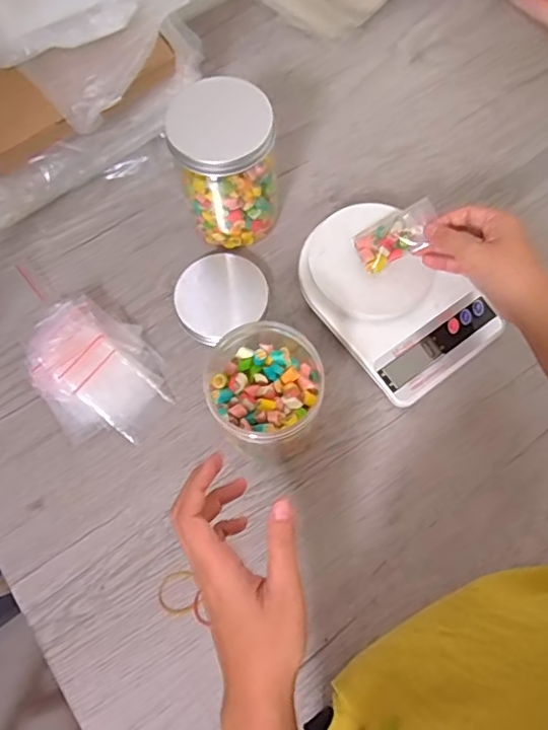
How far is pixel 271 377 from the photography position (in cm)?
45.9

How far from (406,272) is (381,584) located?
0.879 ft

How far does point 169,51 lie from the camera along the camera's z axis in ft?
1.820

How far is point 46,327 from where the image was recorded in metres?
0.524

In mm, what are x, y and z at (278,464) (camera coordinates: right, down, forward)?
(4, 86, 499)

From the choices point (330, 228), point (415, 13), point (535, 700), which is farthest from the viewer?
point (415, 13)

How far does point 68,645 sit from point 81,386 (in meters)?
0.208

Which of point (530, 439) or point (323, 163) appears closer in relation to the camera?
point (530, 439)

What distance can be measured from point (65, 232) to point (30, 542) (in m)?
0.307

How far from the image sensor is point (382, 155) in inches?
24.24

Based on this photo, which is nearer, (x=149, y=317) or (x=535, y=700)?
(x=535, y=700)

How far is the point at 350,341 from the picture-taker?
51.2cm

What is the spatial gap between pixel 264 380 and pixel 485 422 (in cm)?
20.1

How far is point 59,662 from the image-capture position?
0.454 meters

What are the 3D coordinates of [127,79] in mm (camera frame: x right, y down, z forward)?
(-131, -255, 515)

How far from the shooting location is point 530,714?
215mm

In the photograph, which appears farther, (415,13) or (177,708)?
(415,13)

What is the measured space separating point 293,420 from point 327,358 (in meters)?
0.112

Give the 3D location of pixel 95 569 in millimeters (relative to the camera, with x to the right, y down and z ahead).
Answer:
(-146, 168, 475)

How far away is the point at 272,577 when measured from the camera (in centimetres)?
32.0

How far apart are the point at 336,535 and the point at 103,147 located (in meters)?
0.425

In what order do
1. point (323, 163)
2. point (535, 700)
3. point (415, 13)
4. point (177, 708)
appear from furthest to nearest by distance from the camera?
point (415, 13)
point (323, 163)
point (177, 708)
point (535, 700)

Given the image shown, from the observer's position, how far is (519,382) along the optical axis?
1.677 feet
